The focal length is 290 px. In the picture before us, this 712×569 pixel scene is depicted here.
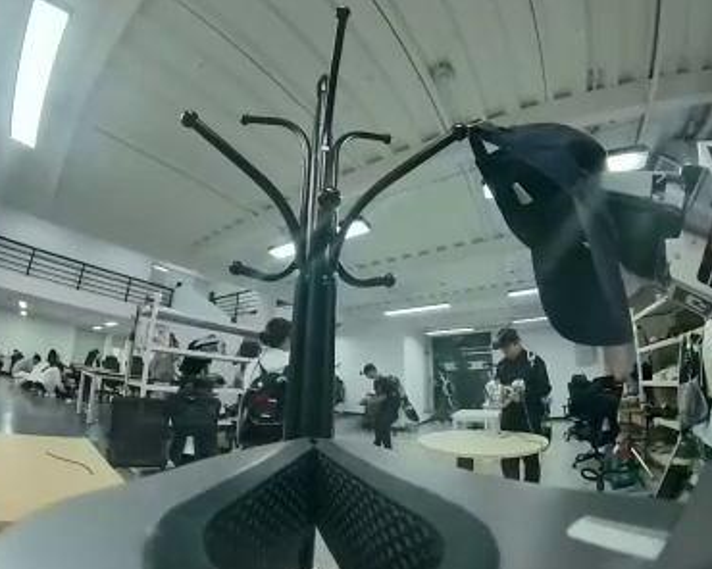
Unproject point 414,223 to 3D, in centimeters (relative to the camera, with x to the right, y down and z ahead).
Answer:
(64.1, -65.7, 314.1)

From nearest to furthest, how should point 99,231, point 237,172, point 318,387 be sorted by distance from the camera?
point 318,387
point 237,172
point 99,231

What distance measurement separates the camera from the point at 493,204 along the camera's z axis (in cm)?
276.8

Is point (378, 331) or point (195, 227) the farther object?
point (378, 331)

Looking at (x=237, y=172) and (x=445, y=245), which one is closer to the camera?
(x=237, y=172)

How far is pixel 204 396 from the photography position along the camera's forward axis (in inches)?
82.93

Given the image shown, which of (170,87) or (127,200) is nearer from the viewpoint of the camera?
(170,87)

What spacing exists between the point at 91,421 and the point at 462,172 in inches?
202.90

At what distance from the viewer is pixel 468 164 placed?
7.348 ft

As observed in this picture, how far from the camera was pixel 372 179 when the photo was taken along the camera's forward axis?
7.309 ft

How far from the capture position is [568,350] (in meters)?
4.486

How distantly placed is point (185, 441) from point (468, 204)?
3390 mm

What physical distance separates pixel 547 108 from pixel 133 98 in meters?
2.721

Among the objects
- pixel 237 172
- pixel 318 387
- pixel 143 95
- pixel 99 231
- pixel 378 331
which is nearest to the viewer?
pixel 318 387

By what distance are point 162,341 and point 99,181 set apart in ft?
5.736

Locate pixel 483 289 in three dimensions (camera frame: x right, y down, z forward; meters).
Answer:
(2.210, 0.070, 4.907)

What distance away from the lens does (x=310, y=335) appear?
321mm

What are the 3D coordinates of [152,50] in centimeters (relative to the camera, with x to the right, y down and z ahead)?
(-108.9, -136.4, 115.0)

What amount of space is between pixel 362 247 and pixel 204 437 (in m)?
2.735

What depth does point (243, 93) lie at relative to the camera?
1.562m

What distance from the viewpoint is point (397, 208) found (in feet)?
9.400

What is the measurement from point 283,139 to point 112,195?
6.297ft

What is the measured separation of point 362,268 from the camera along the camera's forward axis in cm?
429.6
